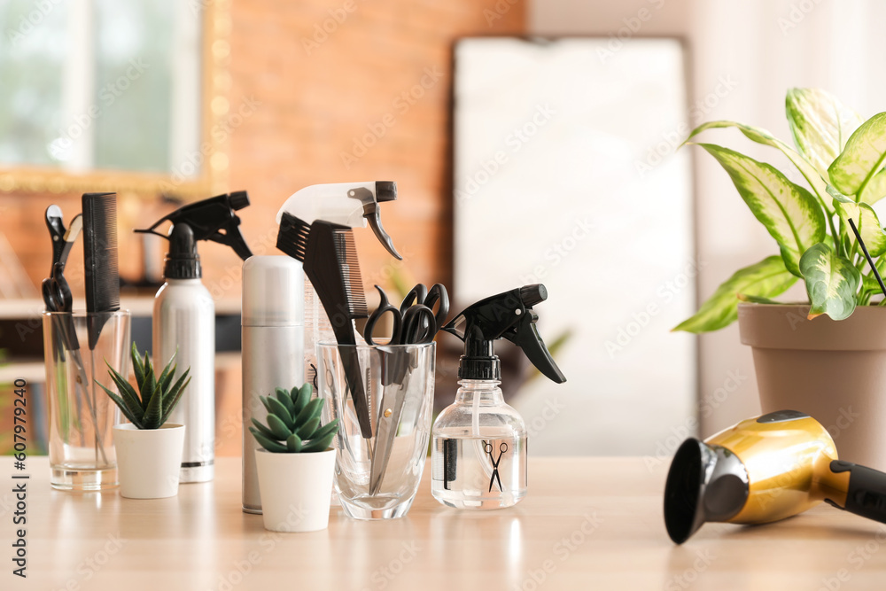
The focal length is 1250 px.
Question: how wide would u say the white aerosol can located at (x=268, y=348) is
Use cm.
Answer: 5 centimetres

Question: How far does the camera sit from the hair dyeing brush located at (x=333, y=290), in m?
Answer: 0.92 metres

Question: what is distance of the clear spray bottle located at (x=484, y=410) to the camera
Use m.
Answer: 0.95 metres

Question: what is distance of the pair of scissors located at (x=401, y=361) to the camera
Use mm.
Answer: 897 millimetres

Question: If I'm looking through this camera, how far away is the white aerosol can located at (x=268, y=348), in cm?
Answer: 95 centimetres

